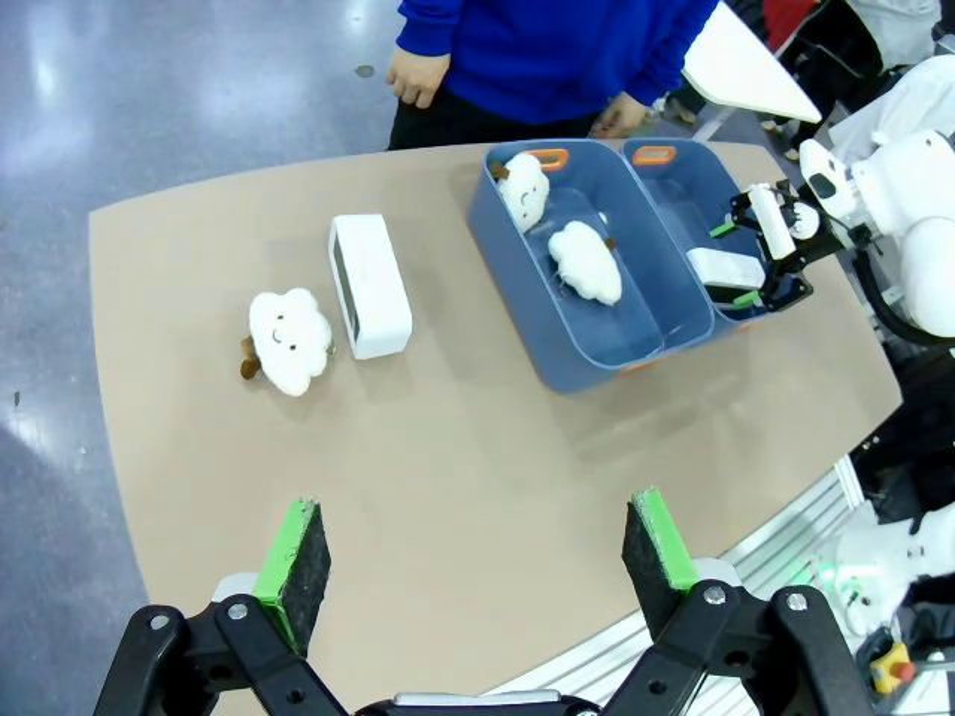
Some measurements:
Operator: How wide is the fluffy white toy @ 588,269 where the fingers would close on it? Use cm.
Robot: Approximately 9.4 cm.
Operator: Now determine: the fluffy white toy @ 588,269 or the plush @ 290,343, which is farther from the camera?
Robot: The fluffy white toy.
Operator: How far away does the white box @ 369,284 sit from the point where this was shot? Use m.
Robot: Approximately 0.473 m.
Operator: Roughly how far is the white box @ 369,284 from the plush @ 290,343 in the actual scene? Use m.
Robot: Approximately 0.088 m.
